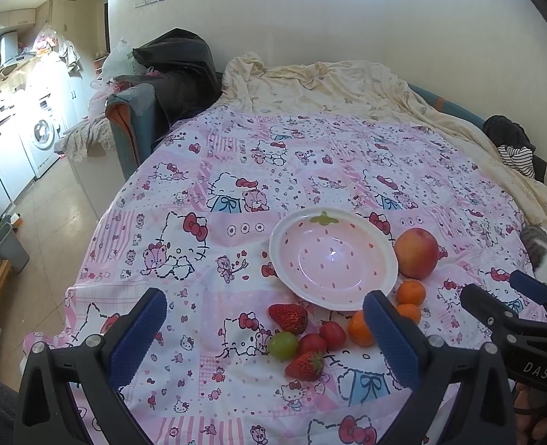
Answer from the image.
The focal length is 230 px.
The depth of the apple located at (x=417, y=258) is 30 centimetres.
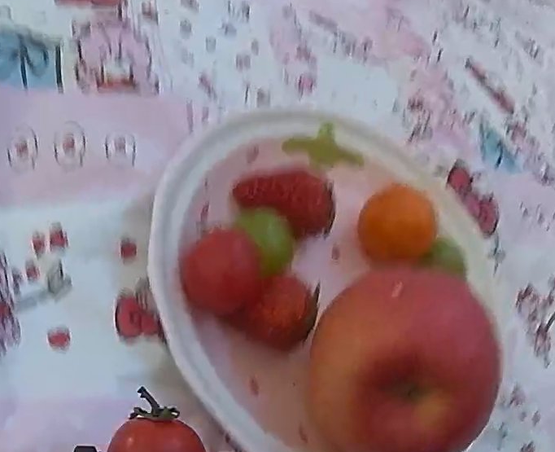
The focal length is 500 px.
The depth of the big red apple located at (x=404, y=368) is 16 centimetres.
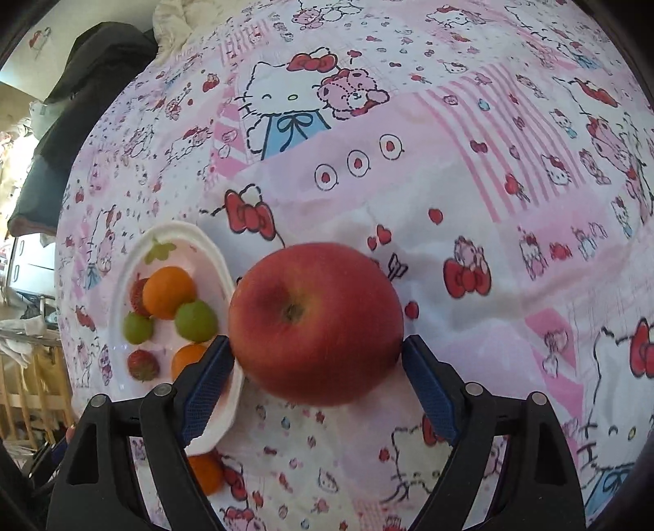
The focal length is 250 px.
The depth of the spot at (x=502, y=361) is 9 centimetres.
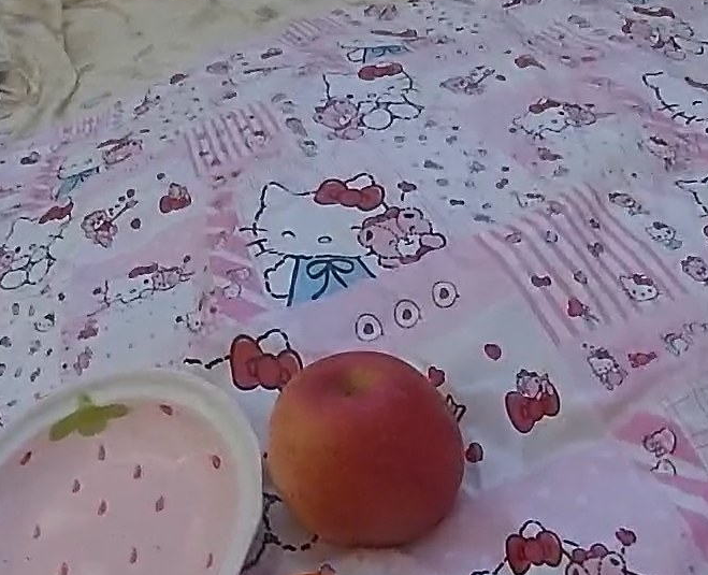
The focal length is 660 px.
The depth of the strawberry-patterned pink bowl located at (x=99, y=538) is 30 centimetres.
